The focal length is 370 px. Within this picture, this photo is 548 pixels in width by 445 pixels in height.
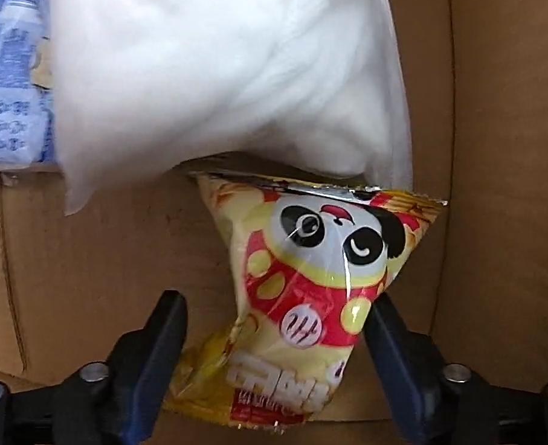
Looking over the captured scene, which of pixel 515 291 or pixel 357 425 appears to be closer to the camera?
pixel 515 291

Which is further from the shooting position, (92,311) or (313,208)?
(92,311)

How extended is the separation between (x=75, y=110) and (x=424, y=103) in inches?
4.28

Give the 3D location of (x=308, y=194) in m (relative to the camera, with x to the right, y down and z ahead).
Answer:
(0.008, -0.007, 0.088)

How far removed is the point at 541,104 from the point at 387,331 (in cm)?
7.9

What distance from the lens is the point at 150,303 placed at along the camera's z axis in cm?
12.1

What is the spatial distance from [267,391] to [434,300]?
83 millimetres

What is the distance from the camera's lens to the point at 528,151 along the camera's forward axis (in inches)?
3.63

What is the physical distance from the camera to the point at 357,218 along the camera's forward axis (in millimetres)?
82

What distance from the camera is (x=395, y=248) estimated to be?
0.274 feet

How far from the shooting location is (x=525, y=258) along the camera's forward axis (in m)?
0.097

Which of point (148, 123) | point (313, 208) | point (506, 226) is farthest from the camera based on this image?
point (506, 226)

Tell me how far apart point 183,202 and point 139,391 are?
2.42 inches

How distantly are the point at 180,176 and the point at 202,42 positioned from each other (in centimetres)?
5.7

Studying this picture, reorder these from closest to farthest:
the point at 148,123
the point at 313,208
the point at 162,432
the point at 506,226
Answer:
1. the point at 148,123
2. the point at 313,208
3. the point at 506,226
4. the point at 162,432

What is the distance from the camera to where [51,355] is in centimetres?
12.2

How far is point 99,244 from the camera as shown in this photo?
4.49 inches

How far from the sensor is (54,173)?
0.107 meters

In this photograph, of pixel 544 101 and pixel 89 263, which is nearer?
pixel 544 101

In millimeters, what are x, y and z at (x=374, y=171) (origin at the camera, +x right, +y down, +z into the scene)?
(27, -14, 98)

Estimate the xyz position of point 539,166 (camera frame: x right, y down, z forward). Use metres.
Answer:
(0.079, -0.015, 0.089)

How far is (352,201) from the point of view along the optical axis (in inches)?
3.39

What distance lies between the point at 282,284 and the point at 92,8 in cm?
7.0
